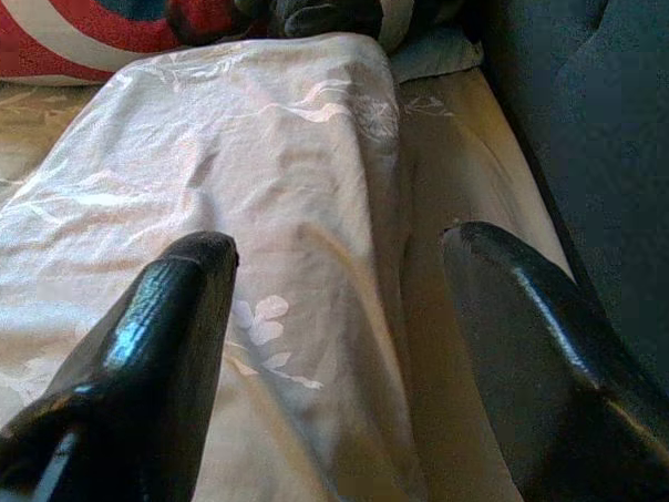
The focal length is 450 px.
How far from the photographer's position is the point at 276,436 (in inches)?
8.28

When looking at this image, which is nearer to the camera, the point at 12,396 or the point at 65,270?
the point at 12,396

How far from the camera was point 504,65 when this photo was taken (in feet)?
1.868

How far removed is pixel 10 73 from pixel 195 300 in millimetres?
796

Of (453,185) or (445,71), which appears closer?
(453,185)

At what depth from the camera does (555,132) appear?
43.8 cm

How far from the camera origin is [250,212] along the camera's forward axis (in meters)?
0.324

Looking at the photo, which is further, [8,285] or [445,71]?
[445,71]

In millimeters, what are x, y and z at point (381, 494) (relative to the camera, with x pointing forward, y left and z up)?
(219, -23, -118)

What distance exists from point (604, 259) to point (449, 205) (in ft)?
0.566

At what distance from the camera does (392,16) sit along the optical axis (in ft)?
1.784

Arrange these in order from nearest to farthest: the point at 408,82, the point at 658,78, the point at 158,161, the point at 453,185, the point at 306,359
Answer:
the point at 306,359, the point at 658,78, the point at 158,161, the point at 453,185, the point at 408,82

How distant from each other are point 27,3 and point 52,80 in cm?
11.9

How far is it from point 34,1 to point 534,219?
0.667 metres

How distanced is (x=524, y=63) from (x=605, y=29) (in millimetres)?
162

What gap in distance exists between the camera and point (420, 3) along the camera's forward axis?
0.572 m

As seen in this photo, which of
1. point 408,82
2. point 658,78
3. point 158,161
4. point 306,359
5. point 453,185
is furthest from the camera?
point 408,82

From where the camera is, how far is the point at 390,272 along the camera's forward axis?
0.305m

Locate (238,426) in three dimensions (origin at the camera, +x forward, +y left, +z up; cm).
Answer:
(21.4, 4.6, -8.3)

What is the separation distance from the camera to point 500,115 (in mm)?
583

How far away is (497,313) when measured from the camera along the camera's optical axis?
7.8 cm

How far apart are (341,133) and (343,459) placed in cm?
25.0

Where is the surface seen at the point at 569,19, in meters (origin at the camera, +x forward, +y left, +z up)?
(0.403, -0.214, 0.211)
